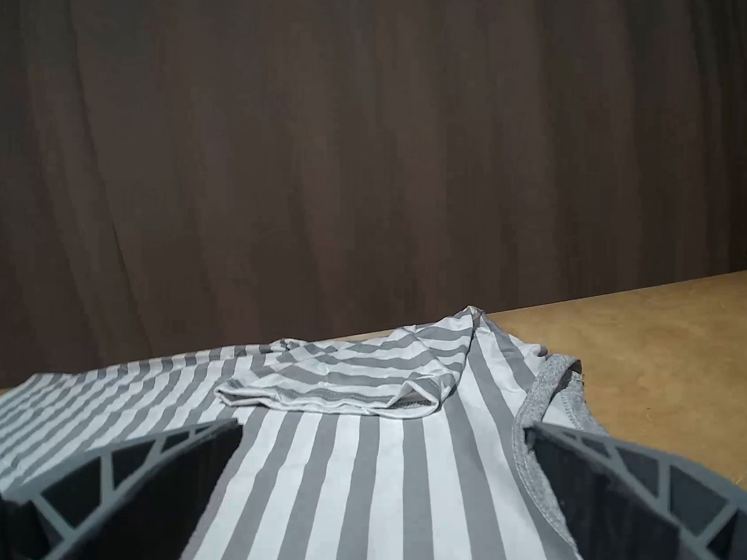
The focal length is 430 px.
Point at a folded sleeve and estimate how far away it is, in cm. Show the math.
Position in the image: (355, 375)
Endpoints: (224, 401), (465, 359)
Apparent size = √((465 − 224)² + (401 − 359)²) = 245 px
Physical size ≈ 21.4 cm
Depth = focal length × physical size ÷ apparent size = 430 × 21.4 ÷ 245 = 37.6 cm
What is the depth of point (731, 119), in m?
0.870
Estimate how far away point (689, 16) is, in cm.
81.3
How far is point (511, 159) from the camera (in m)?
0.911
